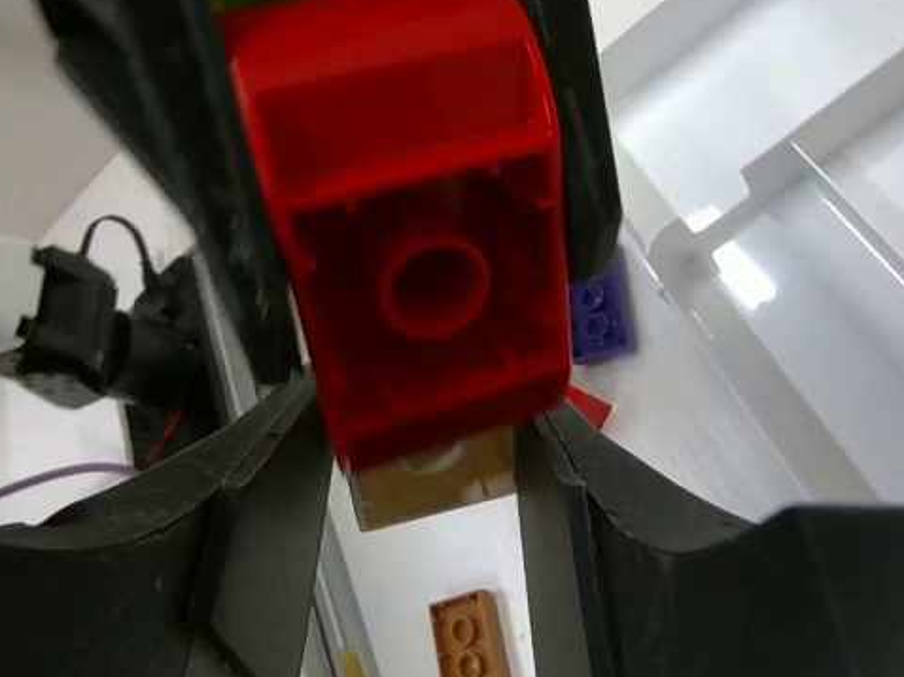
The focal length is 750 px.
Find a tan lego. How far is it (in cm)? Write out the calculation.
Pixel: (471, 659)
Opposite edges: (441, 673), (507, 662)
Apparent size = sqrt((507 - 441)^2 + (673 - 662)^2) = 67 px
Actual size ≈ 3.3 cm
Distance = focal length * actual size / apparent size = 750 * 3.3 / 67 = 36.9 cm
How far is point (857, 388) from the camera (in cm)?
29.9
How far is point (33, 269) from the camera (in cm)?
43.7
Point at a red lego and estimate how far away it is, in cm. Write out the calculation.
Pixel: (396, 101)
Opposite edges: (281, 244), (560, 169)
Apparent size = sqrt((560 - 281)^2 + (244 - 169)^2) = 289 px
Actual size ≈ 3.1 cm
Distance = focal length * actual size / apparent size = 750 * 3.1 / 289 = 8.0 cm
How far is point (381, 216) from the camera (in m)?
0.08
